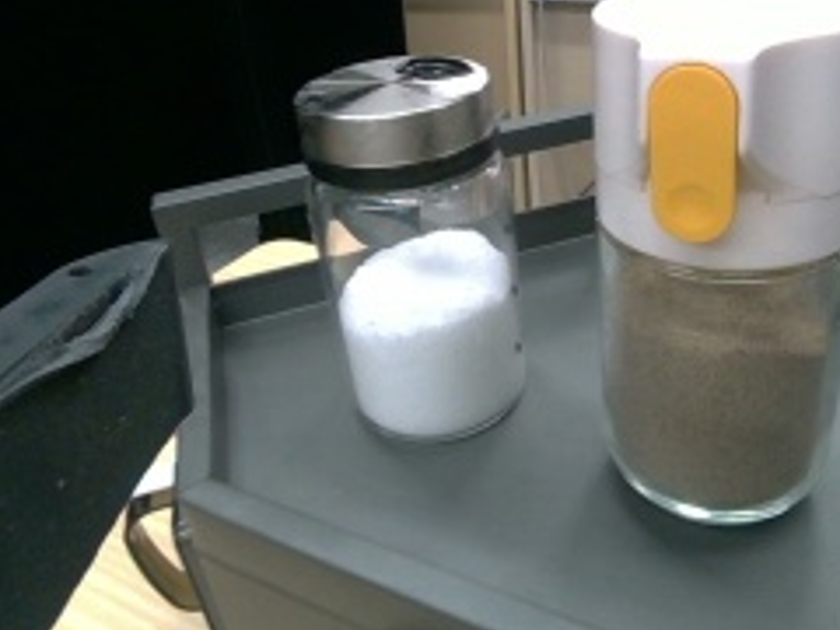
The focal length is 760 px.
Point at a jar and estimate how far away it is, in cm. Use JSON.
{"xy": [411, 173], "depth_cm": 21.3}
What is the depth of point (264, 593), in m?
0.215
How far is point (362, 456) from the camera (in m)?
0.245
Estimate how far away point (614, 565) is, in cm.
20.2
